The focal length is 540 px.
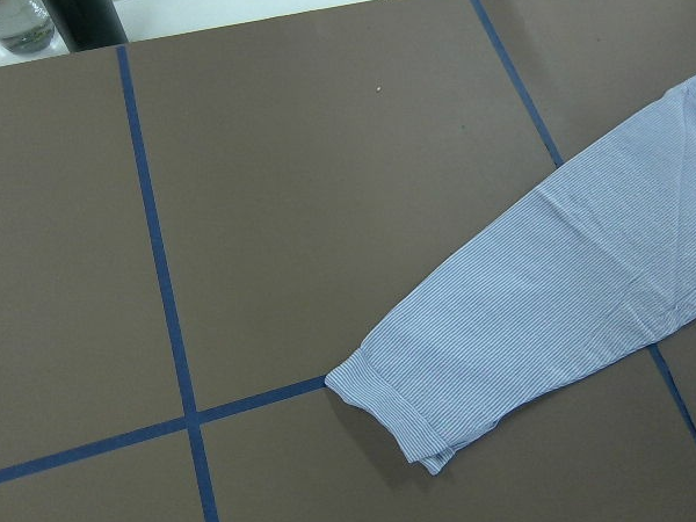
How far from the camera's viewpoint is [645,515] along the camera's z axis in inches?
16.77

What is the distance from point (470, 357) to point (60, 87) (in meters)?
0.478

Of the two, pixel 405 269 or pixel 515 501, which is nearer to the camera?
pixel 515 501

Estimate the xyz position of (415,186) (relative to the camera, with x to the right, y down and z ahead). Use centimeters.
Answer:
(6.6, -7.3, 52.9)

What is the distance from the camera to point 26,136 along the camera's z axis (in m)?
0.521

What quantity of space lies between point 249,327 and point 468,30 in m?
0.414

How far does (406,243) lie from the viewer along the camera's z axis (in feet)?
1.658

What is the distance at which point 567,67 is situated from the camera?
60.1 cm

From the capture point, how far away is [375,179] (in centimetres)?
52.9

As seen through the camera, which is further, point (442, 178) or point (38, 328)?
point (442, 178)

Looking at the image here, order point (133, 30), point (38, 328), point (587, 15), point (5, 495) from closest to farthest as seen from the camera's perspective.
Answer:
point (5, 495) → point (38, 328) → point (587, 15) → point (133, 30)

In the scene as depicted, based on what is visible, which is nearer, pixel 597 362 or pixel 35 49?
pixel 597 362

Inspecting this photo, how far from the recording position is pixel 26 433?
0.419 meters

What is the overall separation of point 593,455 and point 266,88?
46.0 cm

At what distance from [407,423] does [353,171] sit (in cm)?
24.4

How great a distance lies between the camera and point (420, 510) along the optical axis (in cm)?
41.8

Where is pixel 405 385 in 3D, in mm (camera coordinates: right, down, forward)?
(48, 105, 452)

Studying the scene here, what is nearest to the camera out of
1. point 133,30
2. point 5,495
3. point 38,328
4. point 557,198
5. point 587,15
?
point 5,495

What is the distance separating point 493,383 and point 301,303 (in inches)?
7.02

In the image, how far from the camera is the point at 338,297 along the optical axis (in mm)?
480

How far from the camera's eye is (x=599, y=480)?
0.434 metres

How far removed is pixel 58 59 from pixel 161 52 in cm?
10.4

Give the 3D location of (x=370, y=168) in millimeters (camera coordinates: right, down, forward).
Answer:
(22, -91, 533)
